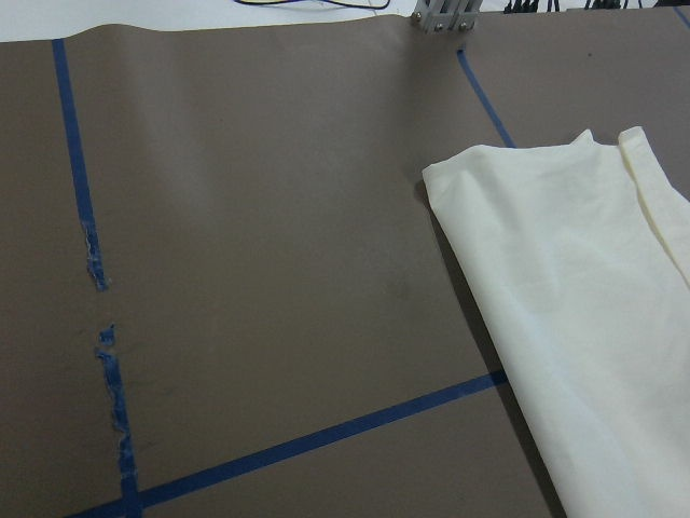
Question: how far apart the surface at (x=63, y=389) and the surface at (x=11, y=344)
Roughly is fine.
Answer: Around 5 centimetres.

Question: Range to the surface at (x=562, y=445)? Roughly is fine.
Answer: Around 37 centimetres.

Question: Would you say the surface at (x=63, y=389) or the surface at (x=648, y=210) is farther from the camera?
Answer: The surface at (x=648, y=210).

